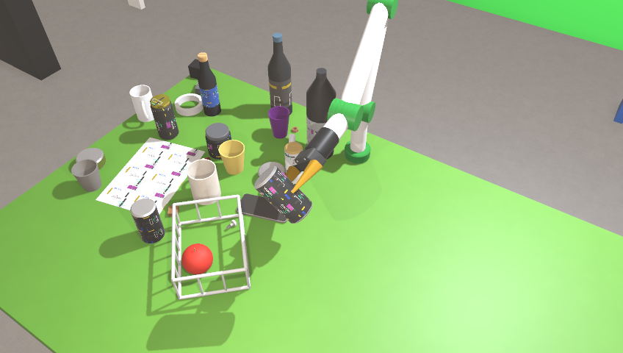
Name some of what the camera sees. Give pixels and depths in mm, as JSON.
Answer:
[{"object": "cup", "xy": [85, 170], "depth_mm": 1533}, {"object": "jar", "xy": [164, 116], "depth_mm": 1613}, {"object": "can", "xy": [148, 220], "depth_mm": 1323}, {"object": "mug", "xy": [206, 184], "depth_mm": 1431}]

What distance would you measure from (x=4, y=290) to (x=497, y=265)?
128.3 cm

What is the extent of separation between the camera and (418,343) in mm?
1191

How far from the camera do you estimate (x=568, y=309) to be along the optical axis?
49.28 inches

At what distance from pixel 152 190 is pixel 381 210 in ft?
2.27

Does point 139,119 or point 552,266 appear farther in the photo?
point 139,119

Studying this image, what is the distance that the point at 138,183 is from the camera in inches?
61.09

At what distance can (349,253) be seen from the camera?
53.93 inches

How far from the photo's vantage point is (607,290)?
1.29 meters

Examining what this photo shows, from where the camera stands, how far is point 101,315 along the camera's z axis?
1.25 m

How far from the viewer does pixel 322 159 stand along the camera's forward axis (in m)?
1.12

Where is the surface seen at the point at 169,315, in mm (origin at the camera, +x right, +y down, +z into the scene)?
(-351, 342, 1244)

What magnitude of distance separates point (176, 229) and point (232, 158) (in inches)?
10.78

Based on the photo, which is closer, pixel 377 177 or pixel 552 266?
pixel 552 266

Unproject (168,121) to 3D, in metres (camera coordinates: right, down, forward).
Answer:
(-0.463, -0.177, 1.634)

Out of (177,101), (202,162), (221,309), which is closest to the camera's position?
(221,309)

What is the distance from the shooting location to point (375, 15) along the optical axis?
4.321ft

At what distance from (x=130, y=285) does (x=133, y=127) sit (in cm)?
64.1
